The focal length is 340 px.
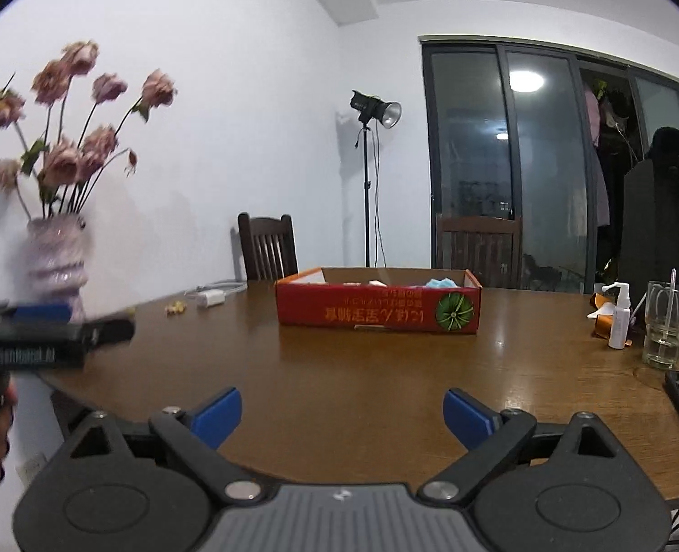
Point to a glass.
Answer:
(662, 327)

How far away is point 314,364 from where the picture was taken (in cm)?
38.6

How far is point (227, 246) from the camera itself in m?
1.161

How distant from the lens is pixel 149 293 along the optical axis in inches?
32.58

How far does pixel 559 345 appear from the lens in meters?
0.400

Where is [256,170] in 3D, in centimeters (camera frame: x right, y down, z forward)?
(-33.9, -44.2, 131.8)

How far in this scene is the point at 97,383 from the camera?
0.322m

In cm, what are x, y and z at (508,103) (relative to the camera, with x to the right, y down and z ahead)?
(114.9, -123.7, 190.7)

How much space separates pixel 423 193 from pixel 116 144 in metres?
1.894

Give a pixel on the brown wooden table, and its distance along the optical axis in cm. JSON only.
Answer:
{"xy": [379, 384], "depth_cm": 32.9}

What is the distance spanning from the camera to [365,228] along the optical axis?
2.083 metres

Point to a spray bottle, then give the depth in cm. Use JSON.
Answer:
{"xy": [619, 316], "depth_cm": 35.7}

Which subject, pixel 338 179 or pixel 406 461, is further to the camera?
pixel 338 179

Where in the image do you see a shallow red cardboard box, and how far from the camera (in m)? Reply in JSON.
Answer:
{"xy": [378, 309], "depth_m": 0.504}

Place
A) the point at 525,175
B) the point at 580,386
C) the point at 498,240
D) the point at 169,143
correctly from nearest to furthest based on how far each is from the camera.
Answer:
the point at 580,386
the point at 169,143
the point at 498,240
the point at 525,175

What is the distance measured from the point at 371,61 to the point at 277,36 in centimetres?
95.3

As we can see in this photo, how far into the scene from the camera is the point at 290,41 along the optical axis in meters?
1.487

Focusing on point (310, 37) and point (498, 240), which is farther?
point (310, 37)

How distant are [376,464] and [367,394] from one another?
4.20 inches

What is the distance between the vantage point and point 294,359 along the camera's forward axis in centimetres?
40.6

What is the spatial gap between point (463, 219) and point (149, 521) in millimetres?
1542
